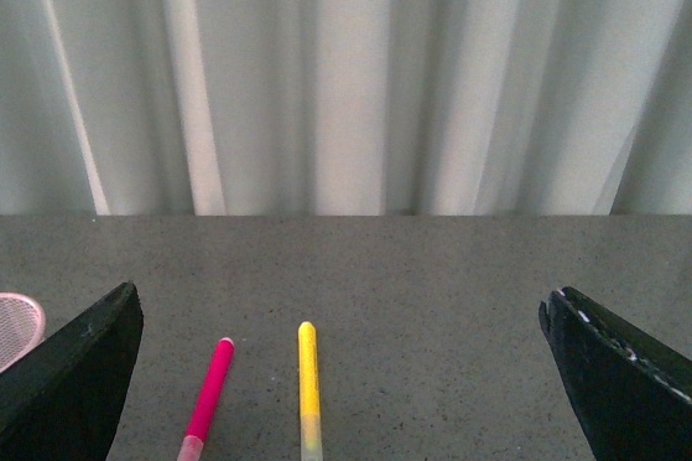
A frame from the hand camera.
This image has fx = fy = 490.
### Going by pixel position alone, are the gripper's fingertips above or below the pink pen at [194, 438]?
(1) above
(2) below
(1) above

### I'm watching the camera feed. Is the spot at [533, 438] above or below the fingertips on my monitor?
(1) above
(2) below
(2) below

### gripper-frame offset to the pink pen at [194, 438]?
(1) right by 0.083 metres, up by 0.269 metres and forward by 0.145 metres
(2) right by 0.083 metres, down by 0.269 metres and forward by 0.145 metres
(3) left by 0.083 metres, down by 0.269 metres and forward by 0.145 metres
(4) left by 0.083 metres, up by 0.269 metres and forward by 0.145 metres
(3) left by 0.083 metres, down by 0.269 metres and forward by 0.145 metres

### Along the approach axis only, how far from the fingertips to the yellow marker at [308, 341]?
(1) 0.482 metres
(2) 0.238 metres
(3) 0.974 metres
(2) 0.238 metres

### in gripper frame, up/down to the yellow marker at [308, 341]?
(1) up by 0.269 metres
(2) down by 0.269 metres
(2) down by 0.269 metres

